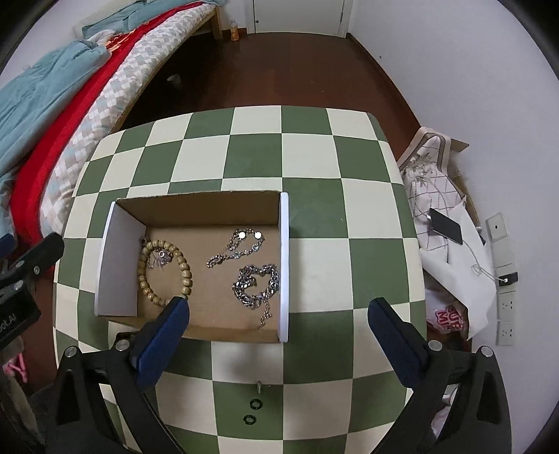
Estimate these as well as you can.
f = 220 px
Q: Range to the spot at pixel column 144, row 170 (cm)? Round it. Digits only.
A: 27
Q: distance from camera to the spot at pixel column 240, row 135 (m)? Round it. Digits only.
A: 0.28
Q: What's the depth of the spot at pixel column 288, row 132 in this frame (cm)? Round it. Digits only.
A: 29
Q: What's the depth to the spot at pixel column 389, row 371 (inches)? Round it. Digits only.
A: 7
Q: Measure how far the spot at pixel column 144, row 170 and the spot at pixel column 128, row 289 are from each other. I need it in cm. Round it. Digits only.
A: 18
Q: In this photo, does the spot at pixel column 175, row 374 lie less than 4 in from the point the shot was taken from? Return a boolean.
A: False
